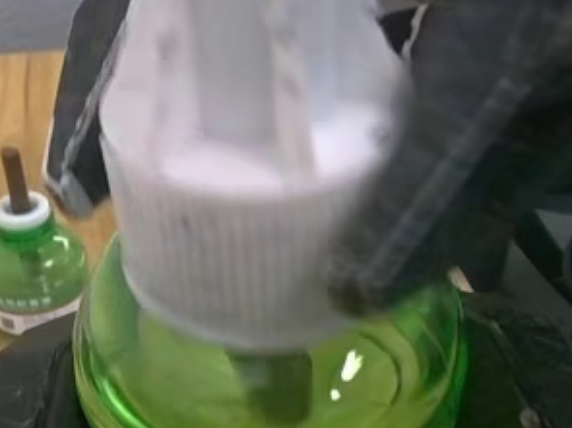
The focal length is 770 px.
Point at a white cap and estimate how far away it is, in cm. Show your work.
Location: (245, 113)
Opposite edges: (119, 57), (390, 94)
Apparent span = sqrt((390 - 119)^2 + (94 - 57)^2) = 274 px
True span: about 2.1 cm
Distance from the camera = focal length * true span / apparent span = 770 * 2.1 / 274 = 5.9 cm
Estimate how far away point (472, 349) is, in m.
0.080
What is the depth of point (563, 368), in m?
0.072
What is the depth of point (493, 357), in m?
0.075
